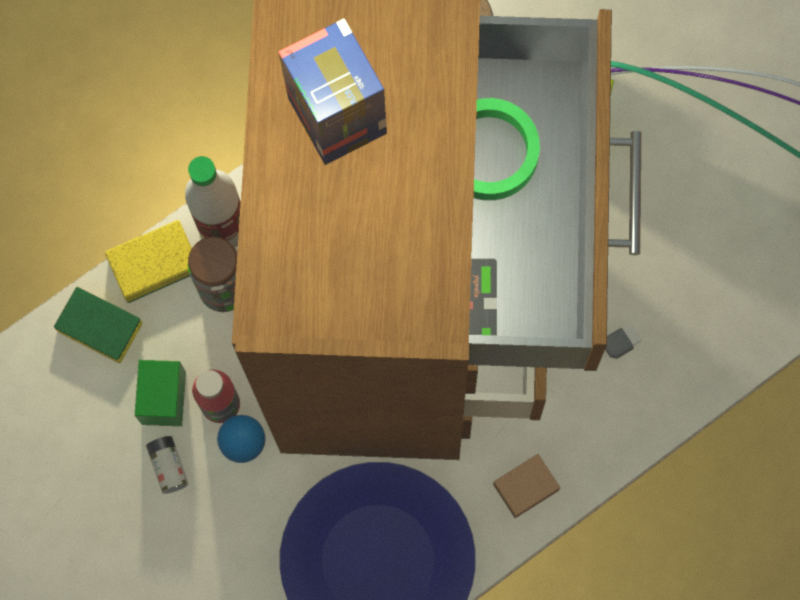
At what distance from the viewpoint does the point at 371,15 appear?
1836 mm

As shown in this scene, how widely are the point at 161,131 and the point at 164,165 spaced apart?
0.193ft

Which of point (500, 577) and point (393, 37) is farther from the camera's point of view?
point (500, 577)

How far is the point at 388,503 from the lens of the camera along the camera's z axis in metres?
2.275

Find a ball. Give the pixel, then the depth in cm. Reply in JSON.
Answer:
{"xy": [241, 438], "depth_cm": 224.4}

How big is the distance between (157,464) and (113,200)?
0.959 meters

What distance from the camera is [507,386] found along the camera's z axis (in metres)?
2.156

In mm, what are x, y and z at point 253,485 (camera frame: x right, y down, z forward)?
(-173, 219, 2287)

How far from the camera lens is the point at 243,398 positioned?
91.06 inches

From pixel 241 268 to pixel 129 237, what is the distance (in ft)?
4.519

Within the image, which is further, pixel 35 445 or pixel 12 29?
pixel 12 29

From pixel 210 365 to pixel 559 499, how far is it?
1.465 feet

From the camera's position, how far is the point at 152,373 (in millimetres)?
2259

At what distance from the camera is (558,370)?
7.597 feet

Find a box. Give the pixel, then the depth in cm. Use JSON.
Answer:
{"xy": [334, 91], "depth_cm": 169.0}

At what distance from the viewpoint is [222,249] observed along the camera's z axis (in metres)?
2.221

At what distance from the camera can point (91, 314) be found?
2.316 meters

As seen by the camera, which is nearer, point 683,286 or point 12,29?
point 683,286

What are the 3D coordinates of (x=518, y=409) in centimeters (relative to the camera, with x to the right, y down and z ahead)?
(12.9, 11.9, 210.0)
